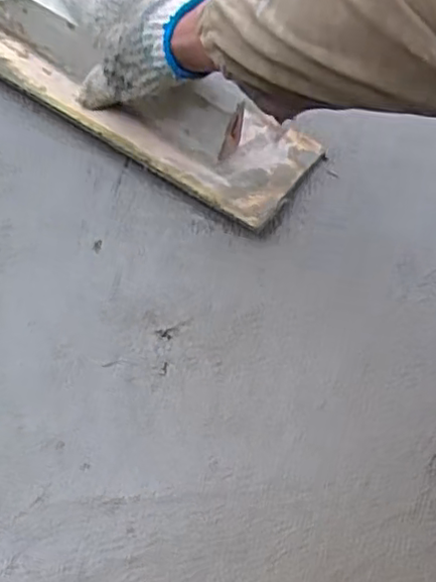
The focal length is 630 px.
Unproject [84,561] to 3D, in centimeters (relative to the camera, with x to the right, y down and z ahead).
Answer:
(-11.1, 22.2, 48.4)

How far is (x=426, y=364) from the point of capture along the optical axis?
1.823 ft

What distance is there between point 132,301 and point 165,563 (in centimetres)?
23.5

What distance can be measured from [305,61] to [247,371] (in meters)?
0.25

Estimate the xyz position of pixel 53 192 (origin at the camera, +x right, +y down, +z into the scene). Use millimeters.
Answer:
(-158, -88, 638)

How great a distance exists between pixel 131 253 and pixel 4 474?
22.9 centimetres

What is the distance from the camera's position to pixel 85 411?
0.54 m

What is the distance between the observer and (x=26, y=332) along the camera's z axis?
57.4 centimetres

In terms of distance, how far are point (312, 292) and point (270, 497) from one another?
0.19 m

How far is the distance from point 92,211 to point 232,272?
14.8 cm

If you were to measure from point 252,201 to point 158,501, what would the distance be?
27.8cm

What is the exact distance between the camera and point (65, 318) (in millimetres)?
578

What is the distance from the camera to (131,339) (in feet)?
1.86

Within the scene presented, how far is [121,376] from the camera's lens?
0.55m

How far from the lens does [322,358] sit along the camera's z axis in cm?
55.8

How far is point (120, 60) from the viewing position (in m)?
0.56

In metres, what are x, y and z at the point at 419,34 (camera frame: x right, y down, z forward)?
(0.104, -0.126, 0.357)

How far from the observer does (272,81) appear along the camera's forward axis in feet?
1.52
